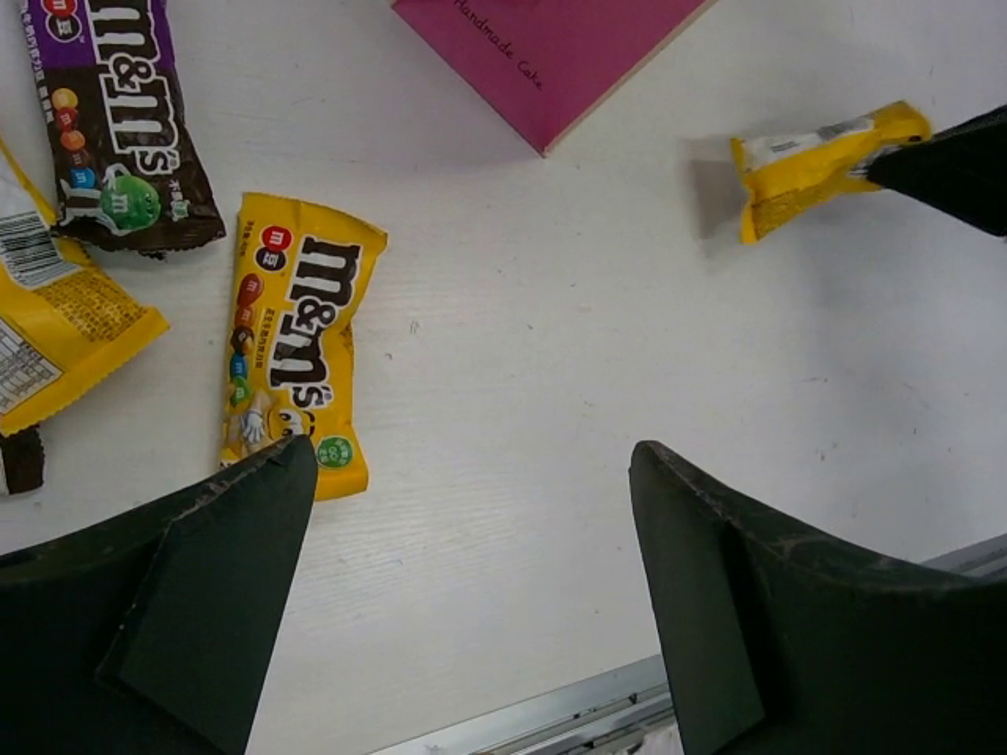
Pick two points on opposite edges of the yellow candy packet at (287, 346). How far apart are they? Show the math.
Real span: about 5.0 cm
Edges: (230, 342), (353, 351)
Apparent span = sqrt((353 - 230)^2 + (351 - 342)^2) = 123 px
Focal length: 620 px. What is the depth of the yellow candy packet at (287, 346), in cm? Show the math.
Distance = focal length * real span / apparent span = 620 * 5.0 / 123 = 25.2 cm
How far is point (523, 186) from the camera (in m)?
0.336
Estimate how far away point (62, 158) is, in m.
0.225
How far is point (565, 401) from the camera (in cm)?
34.4
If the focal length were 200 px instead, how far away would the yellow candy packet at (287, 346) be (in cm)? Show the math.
Distance = focal length * real span / apparent span = 200 * 5.0 / 123 = 8.1 cm
